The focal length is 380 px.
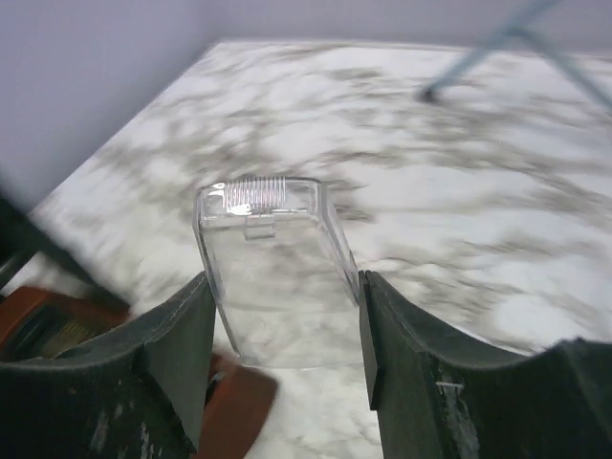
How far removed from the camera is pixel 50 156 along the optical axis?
669 mm

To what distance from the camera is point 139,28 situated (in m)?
0.735

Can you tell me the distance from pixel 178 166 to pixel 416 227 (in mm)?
365

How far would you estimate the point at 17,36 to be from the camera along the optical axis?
23.16 inches

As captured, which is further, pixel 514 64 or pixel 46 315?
pixel 514 64

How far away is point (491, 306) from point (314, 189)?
26.5 cm

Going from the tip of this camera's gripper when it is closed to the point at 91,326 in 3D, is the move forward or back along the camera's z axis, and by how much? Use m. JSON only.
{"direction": "forward", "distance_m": 0.054}

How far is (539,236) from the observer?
339 millimetres

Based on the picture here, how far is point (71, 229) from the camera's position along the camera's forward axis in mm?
541

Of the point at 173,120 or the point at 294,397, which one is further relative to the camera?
the point at 173,120

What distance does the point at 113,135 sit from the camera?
2.453ft

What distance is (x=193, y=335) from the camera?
0.341 feet

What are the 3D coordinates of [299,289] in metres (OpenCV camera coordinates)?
(-0.003, 0.020, 0.134)

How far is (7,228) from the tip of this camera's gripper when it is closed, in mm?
172

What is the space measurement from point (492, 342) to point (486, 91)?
33.2cm

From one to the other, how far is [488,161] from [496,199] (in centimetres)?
5.6

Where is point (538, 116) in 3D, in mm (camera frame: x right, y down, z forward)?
(265, -134, 427)

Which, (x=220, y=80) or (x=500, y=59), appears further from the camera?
(x=220, y=80)

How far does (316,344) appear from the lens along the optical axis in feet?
0.519

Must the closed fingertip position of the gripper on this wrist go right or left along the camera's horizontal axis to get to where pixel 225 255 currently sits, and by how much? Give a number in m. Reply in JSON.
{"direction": "left", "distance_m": 0.021}

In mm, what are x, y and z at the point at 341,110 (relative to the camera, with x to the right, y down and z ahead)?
(47, -174, 534)

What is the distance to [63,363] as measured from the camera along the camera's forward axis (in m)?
0.064

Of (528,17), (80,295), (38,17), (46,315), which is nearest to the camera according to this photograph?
(46,315)

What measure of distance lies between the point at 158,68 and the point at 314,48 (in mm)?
352

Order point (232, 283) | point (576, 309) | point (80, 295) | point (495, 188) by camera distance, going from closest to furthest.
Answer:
point (232, 283) < point (80, 295) < point (576, 309) < point (495, 188)

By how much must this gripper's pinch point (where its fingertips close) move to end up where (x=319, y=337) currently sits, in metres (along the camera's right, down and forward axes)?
(0.010, 0.024, 0.005)

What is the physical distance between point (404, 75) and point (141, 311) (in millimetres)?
473
